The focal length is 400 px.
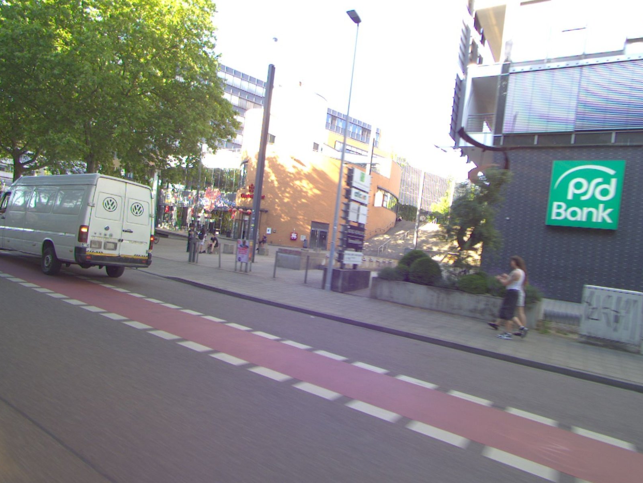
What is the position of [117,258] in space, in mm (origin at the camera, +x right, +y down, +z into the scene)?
(-4956, 403, 9926)

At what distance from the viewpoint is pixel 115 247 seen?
9.91 meters

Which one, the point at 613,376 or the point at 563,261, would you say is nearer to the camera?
the point at 613,376

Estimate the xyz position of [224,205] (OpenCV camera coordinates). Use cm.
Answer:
(-1408, -505, 5861)

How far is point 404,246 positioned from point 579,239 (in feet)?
109

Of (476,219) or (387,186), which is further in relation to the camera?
(387,186)

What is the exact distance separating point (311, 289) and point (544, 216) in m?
10.7

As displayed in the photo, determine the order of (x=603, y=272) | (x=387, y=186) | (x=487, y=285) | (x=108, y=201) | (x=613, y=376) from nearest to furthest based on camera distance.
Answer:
(x=613, y=376), (x=108, y=201), (x=487, y=285), (x=603, y=272), (x=387, y=186)

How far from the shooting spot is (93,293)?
28.9 feet

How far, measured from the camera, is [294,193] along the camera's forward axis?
46498 mm

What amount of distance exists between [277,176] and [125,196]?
36.8 m

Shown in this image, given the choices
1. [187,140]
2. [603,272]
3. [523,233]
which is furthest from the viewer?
[187,140]

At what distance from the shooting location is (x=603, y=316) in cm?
863

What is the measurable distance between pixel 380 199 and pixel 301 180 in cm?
1212

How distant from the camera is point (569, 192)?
15812 mm

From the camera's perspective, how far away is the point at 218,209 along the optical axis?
194 feet

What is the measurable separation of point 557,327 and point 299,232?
1467 inches

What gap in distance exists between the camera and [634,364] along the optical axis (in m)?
7.43

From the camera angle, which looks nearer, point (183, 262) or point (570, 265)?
point (570, 265)

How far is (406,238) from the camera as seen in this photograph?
51.7 metres

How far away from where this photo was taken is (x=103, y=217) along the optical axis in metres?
9.66

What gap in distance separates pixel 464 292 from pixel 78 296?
9256mm

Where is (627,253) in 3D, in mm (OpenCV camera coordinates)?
(11885, 432, 14855)
